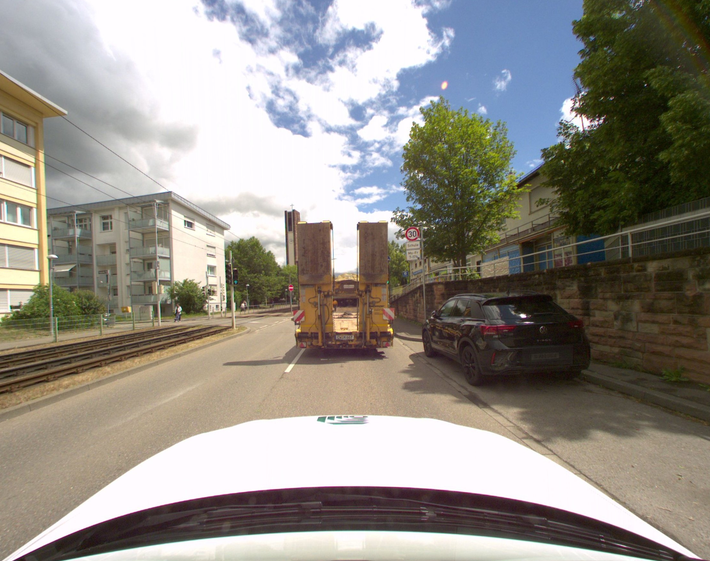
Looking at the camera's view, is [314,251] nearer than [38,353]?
Yes

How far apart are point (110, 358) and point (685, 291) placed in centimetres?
1242

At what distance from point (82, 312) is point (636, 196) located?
25559 millimetres

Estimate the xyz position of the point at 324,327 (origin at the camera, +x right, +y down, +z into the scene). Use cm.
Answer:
(-78, 117, 773)

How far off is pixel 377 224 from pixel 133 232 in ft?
122

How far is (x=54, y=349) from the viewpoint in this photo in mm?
11284

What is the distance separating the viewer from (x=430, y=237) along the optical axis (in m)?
18.7

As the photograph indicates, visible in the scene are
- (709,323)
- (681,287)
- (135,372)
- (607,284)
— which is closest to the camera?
(709,323)

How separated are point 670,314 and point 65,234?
164 ft

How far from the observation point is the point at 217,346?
997 centimetres

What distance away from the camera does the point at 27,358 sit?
29.2 feet

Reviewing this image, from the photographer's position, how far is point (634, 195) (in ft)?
25.6

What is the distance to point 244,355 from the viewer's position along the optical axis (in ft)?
27.1

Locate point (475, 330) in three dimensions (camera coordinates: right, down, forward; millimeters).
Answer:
(1946, 814, 5157)

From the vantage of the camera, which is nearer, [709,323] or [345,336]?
[709,323]

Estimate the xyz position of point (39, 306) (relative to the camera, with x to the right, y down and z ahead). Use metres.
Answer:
(-16.87, 1.36, 15.64)

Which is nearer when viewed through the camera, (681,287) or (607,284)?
(681,287)

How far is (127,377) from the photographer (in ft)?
19.5

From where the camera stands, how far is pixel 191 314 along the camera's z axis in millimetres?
32863

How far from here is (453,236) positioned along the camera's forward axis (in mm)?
18135

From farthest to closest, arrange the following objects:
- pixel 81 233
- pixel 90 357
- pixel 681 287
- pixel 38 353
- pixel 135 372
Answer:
pixel 81 233 → pixel 38 353 → pixel 90 357 → pixel 135 372 → pixel 681 287

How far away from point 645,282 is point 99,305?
24609mm

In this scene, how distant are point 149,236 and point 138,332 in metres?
22.9
